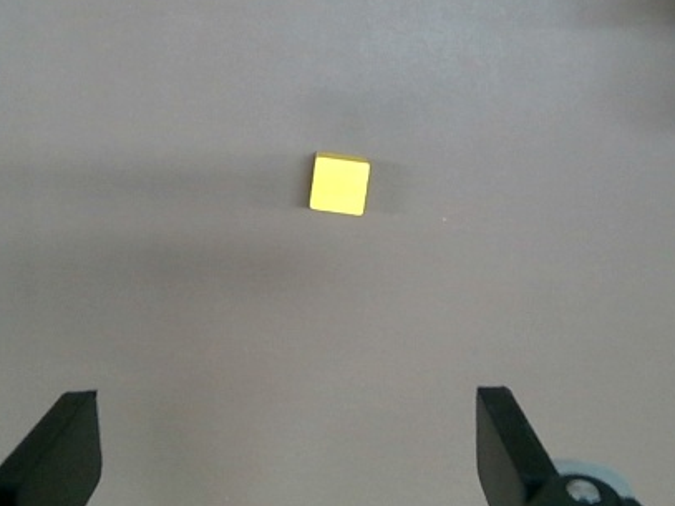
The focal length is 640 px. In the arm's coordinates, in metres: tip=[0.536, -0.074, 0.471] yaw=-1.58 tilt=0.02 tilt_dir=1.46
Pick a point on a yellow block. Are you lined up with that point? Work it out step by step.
Yellow block: at (340, 184)
Going straight down, the gripper lands at: (325, 178)
Gap right in the image ≈ 0.014 m
Gap up in the image ≈ -0.006 m
Image right, in the arm's axes = (cos(yaw), sin(yaw)) = (cos(-1.58), sin(-1.58)) = (-0.009, -1.000)
Image up, in the arm's axes = (-sin(yaw), cos(yaw)) = (1.000, -0.009)
Move = gap right * image right + gap up * image up = 0.014 * (-0.009, -1.000) + (-0.006) * (1.000, -0.009) = (-0.006, -0.014) m
Goal = tip + move = (0.536, -0.074) + (-0.006, -0.014) = (0.530, -0.088) m
Distance to move = sqrt((-0.006)^2 + (-0.014)^2) = 0.015 m
Lined up (within 0.02 m)? 0.015 < 0.02, so yes
